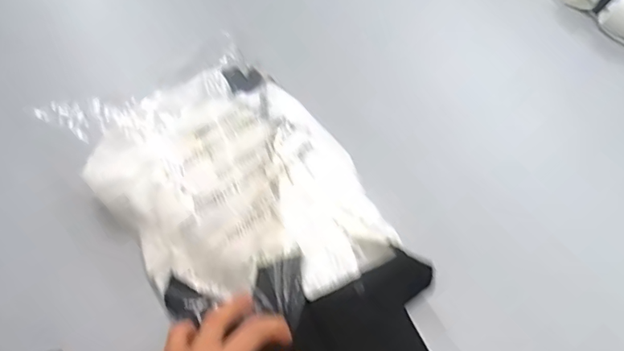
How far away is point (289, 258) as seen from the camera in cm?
50.2

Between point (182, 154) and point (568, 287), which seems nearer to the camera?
point (182, 154)

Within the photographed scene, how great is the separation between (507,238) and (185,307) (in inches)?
24.77

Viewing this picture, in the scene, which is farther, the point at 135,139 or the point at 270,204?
the point at 270,204

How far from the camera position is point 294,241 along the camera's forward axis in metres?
0.505

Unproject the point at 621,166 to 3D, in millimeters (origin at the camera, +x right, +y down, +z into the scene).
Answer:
(514, -15, 835)

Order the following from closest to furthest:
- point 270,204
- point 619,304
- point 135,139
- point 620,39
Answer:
point 135,139
point 270,204
point 620,39
point 619,304

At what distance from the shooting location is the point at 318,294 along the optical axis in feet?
1.526

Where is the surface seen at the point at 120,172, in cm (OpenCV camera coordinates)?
(-19.1, -0.3, 51.0)

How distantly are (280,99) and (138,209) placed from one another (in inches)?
7.36

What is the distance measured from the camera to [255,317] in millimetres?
452

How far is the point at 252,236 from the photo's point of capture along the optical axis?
47.6 centimetres

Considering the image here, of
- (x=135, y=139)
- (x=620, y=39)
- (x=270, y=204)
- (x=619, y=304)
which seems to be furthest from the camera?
(x=619, y=304)

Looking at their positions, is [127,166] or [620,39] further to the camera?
[620,39]

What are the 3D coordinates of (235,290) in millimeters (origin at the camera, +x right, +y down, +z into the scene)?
(-73, 108, 486)

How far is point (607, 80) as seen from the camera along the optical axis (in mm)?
820

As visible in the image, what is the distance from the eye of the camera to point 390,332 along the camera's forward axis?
48.3 cm

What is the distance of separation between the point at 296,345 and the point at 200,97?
0.902ft

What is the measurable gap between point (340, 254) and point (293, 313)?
2.74 inches

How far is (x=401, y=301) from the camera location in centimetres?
48.6

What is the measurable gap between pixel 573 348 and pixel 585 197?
0.250 metres

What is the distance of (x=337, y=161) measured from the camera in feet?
1.754

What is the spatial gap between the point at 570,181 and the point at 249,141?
2.065ft
